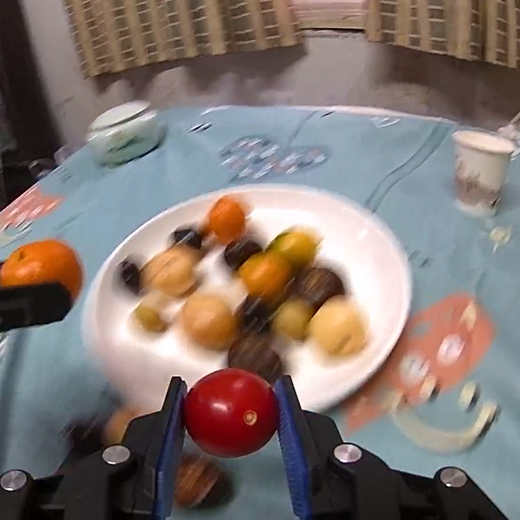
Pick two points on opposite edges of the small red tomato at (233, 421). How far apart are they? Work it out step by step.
Real size ≈ 2.9 cm
Endpoints: (220, 369), (242, 456)
Size in the image = √((242 - 220)² + (456 - 369)²) = 90 px
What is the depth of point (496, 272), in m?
0.25
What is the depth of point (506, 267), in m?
0.25
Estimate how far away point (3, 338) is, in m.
0.32
